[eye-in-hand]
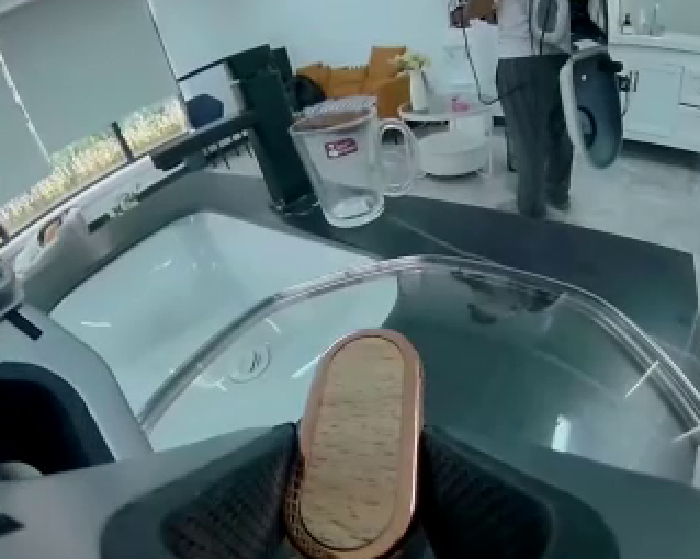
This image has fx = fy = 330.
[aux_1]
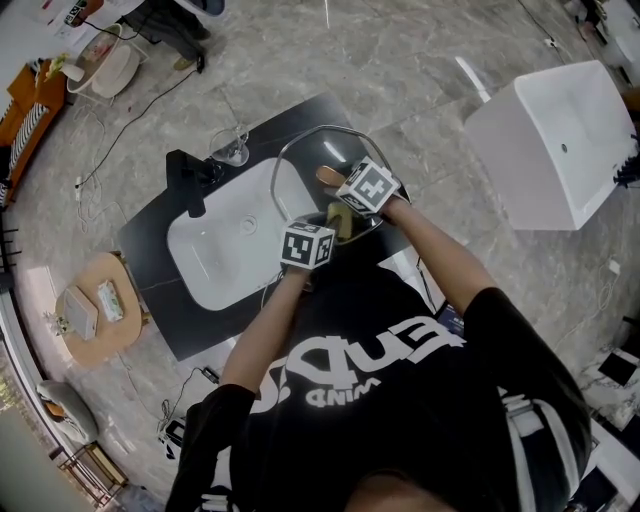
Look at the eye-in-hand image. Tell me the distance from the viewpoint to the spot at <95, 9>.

2557 mm

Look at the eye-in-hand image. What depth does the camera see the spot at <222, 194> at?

517 mm

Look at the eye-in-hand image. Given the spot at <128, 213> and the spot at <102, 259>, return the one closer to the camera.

The spot at <102, 259>

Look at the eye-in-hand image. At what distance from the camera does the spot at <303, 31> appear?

3133 mm

